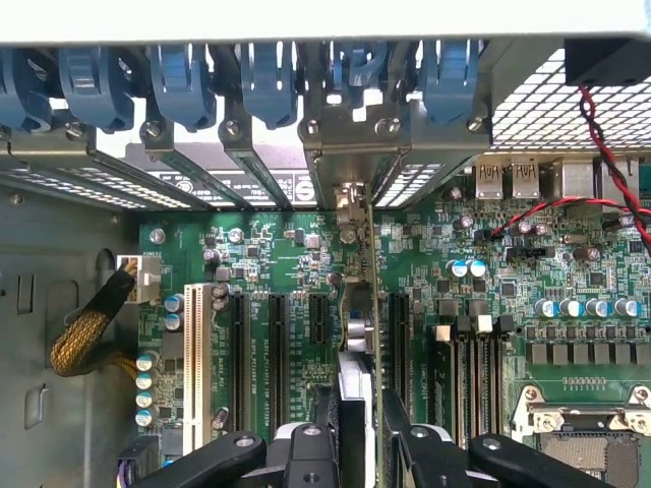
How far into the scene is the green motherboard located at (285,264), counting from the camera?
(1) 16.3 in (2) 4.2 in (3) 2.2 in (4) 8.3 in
4
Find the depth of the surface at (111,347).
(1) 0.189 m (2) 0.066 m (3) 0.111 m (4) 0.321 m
1
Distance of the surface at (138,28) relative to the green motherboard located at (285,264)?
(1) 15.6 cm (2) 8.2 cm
1
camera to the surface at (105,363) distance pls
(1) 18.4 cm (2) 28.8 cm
1
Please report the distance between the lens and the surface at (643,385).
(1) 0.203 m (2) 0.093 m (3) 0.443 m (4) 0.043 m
1
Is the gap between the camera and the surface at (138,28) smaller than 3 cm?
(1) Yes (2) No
2
